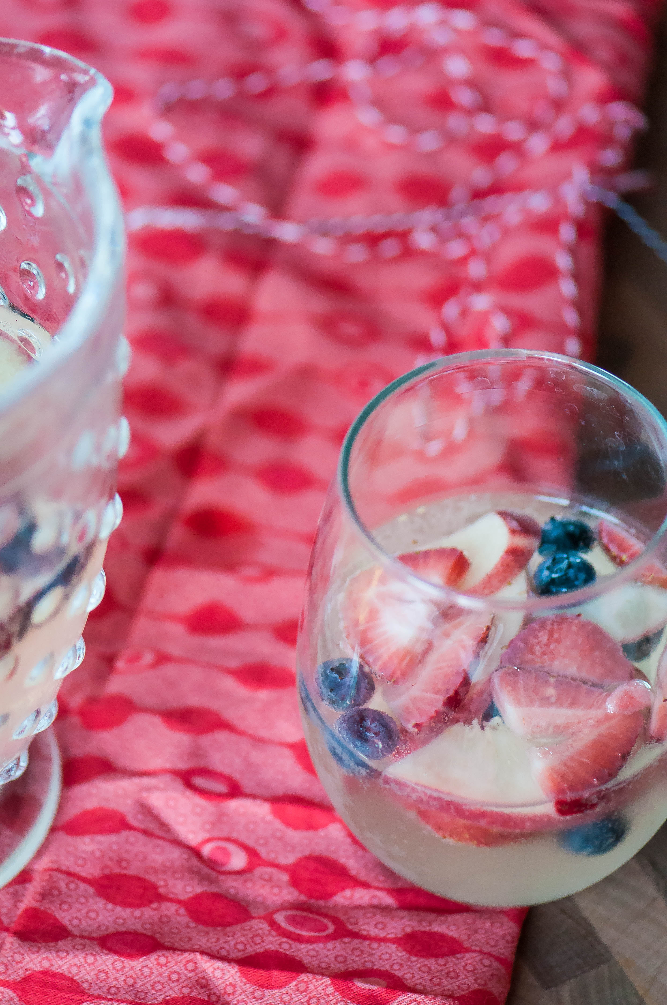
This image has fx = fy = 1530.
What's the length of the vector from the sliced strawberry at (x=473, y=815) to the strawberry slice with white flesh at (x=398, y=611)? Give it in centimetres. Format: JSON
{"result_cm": 5.0}
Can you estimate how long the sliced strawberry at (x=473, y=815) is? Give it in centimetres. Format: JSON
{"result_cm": 4.2}
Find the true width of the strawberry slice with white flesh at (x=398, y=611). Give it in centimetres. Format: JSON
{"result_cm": 2.3}
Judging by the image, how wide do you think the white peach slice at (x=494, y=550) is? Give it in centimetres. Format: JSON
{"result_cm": 1.8}
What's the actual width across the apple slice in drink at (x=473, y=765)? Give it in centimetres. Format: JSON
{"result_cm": 1.8}
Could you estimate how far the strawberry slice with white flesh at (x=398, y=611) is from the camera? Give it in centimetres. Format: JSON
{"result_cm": 34.6}
